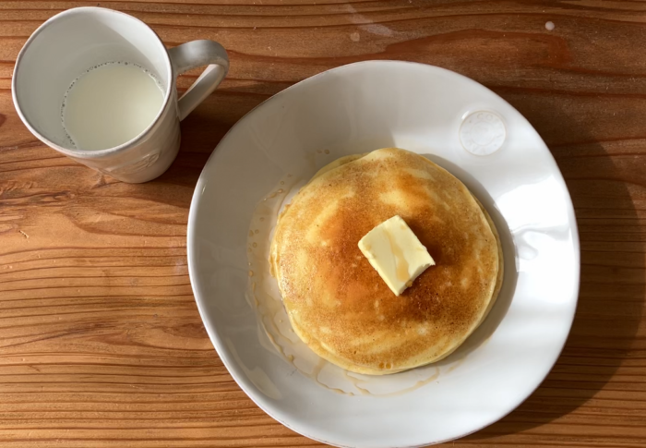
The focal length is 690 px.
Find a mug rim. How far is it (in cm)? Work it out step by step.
Position in the image: (105, 151)
Edge pixels: (11, 82), (170, 90)
Apparent span = √((170 − 11)² + (90 − 82)²) = 159 px
Physical span ≈ 8.2 cm
Distance from the camera = focal length × physical span ÷ apparent span = 690 × 8.2 ÷ 159 = 35.6 cm
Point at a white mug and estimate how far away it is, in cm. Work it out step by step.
Position in the image: (103, 46)
Edge pixels: (17, 65), (199, 102)
Apparent span = √((199 − 17)² + (102 − 65)²) = 186 px
Physical span ≈ 10.3 cm
Distance from the camera = focal length × physical span ÷ apparent span = 690 × 10.3 ÷ 186 = 38.2 cm
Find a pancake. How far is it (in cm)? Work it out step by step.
Position in the image: (358, 288)
Edge pixels: (269, 255), (502, 273)
Apparent span = √((502 − 269)² + (273 − 255)²) = 234 px
Physical span ≈ 13.8 cm
Distance from the camera = focal length × physical span ÷ apparent span = 690 × 13.8 ÷ 234 = 40.7 cm
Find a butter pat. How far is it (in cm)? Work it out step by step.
Position in the image: (395, 253)
Edge pixels: (376, 226), (413, 280)
Apparent span = √((413 − 376)² + (280 − 226)²) = 65 px
Physical span ≈ 3.7 cm
Distance from the camera = focal length × physical span ÷ apparent span = 690 × 3.7 ÷ 65 = 39.3 cm
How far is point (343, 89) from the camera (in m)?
0.42
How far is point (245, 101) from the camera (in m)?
0.44
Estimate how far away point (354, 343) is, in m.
0.40
